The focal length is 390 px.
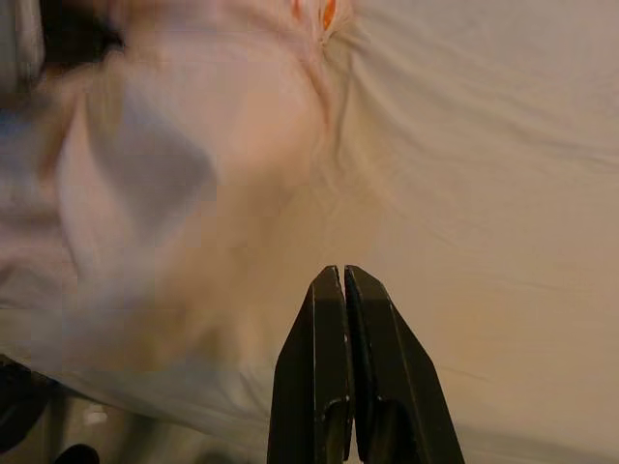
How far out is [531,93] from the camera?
1.399 feet

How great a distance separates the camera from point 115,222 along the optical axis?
182 millimetres

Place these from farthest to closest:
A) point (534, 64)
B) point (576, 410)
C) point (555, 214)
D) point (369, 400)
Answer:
1. point (534, 64)
2. point (555, 214)
3. point (576, 410)
4. point (369, 400)

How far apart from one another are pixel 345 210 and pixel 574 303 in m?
0.19

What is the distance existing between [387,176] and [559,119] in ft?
0.65

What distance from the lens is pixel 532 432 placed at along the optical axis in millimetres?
245

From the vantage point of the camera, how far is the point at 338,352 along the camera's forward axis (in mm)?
74

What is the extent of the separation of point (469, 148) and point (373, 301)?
34.2 cm

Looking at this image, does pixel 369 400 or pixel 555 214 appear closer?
pixel 369 400

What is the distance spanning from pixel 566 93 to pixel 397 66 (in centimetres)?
18.6

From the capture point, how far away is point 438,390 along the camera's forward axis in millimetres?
70

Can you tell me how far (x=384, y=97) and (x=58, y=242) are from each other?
35.4cm

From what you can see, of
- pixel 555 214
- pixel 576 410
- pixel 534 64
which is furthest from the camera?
pixel 534 64

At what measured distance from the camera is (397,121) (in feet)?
1.34

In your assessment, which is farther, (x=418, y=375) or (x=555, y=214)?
(x=555, y=214)

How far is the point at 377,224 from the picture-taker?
13.18 inches

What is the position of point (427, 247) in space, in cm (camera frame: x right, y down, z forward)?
(9.4, 1.6, 32.0)

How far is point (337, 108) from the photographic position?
0.43m

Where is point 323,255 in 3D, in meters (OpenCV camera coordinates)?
(0.010, 0.022, 0.316)

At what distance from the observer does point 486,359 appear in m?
0.27

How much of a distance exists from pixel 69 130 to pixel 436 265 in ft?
0.86

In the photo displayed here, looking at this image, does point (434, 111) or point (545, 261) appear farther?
point (434, 111)

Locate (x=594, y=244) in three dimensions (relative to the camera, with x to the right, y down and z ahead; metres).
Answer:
(0.226, 0.013, 0.312)
